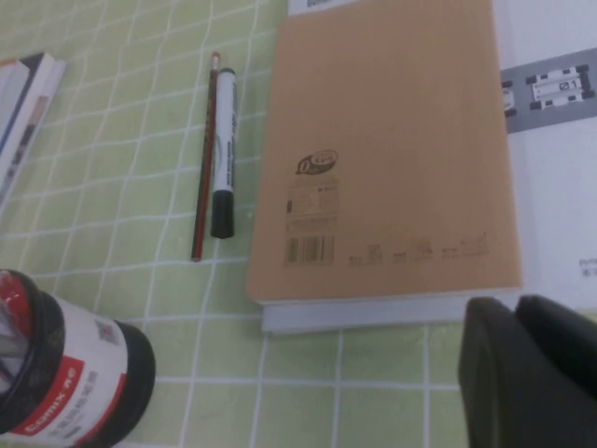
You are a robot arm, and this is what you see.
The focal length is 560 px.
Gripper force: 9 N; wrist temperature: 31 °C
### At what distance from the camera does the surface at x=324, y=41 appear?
15.1 inches

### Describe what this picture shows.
A brown notebook lies on other books on a green surface, with a thin brown stick, a black-and-white pen and a white and black container nearby.

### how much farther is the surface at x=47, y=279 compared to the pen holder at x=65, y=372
5.8 inches

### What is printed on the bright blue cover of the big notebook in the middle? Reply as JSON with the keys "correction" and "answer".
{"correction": "The notebook's cover is brown, not bright blue.", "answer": "A small dark logo and a barcode-like block of lines"}

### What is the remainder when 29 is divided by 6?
The remainder is 5

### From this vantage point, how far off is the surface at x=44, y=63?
22.4 inches

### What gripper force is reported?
9 N

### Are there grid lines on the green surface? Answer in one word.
Yes

